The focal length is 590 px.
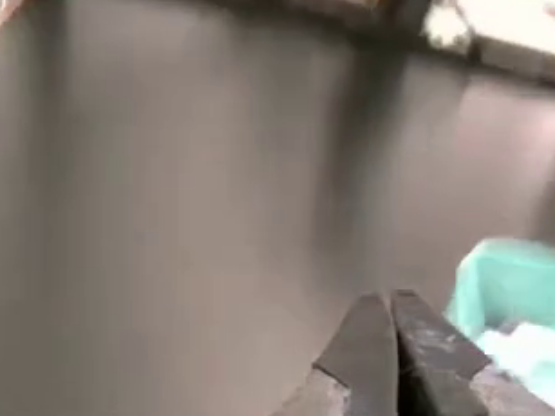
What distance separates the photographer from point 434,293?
0.36m

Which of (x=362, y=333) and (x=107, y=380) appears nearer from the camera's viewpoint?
(x=362, y=333)

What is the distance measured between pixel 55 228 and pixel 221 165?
116mm

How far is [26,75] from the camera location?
417 millimetres

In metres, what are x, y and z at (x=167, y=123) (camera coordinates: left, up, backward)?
(0.076, 0.058, -0.415)

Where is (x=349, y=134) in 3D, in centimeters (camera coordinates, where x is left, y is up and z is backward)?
(-5.8, 5.7, -46.0)

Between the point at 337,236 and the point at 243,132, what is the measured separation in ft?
0.36

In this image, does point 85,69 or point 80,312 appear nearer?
point 80,312

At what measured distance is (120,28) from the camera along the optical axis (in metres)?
0.50

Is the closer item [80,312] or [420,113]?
[80,312]

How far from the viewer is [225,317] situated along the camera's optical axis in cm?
30.9

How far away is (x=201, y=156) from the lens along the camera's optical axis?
0.40 meters

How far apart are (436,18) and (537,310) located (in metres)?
0.38

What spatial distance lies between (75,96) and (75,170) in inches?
3.08

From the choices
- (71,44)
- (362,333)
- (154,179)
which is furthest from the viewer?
(71,44)

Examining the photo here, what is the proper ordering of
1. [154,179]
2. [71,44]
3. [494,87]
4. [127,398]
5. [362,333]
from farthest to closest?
[494,87] > [71,44] > [154,179] > [127,398] > [362,333]

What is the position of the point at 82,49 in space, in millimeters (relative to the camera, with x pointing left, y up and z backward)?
(148, 120, -457)

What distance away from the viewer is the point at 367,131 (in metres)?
0.47

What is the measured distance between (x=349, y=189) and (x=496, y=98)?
255mm

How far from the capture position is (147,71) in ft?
1.50

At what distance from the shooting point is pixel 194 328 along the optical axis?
30.0cm

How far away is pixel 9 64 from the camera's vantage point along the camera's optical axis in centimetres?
42.3

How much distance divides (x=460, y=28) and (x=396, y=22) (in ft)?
0.24
